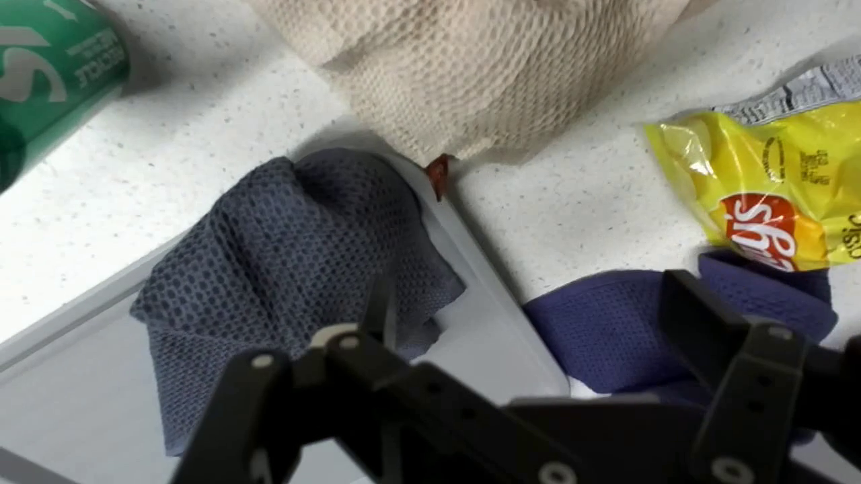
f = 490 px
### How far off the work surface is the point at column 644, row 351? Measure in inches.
about 1.1 inches

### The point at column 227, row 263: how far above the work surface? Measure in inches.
about 2.8 inches

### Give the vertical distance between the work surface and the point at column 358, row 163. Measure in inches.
about 1.5 inches

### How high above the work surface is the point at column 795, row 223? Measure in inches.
about 2.7 inches

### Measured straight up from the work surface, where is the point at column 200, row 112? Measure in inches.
about 0.0 inches

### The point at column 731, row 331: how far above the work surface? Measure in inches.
about 7.0 inches

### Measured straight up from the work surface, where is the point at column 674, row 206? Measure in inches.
about 0.0 inches

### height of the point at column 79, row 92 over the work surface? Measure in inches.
about 2.1 inches

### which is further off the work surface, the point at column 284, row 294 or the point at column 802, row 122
the point at column 284, row 294

